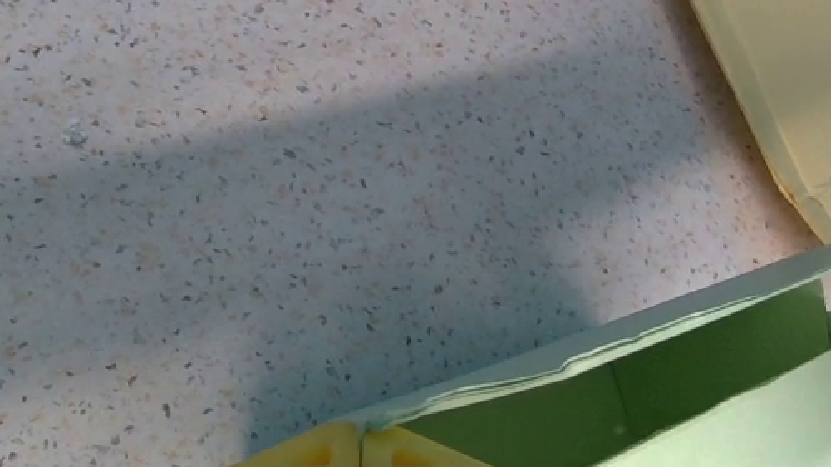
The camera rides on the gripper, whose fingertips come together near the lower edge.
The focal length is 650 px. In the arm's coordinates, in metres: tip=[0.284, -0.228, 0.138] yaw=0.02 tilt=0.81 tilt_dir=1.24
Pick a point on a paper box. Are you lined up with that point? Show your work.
Paper box: pixel (713, 421)
Going straight down, the gripper lands at: (229, 427)
Error right in the picture ~ 0.082 m
Error up in the picture ~ 0.004 m
Picture right, in the arm's axes = (cos(yaw), sin(yaw)) = (cos(0.02), sin(0.02)) = (1.000, 0.020)
Picture up, in the arm's axes = (-sin(yaw), cos(yaw)) = (-0.020, 1.000)
Move = error right * picture right + error up * picture up = 0.082 * (1.000, 0.020) + 0.004 * (-0.020, 1.000) = (0.082, 0.006) m
Goal = tip + move = (0.284, -0.228) + (0.082, 0.006) = (0.366, -0.222) m
Distance to move = sqrt(0.082**2 + 0.006**2) = 0.082 m
Lined up (within 0.02 m)? 0.082 >= 0.02, so no
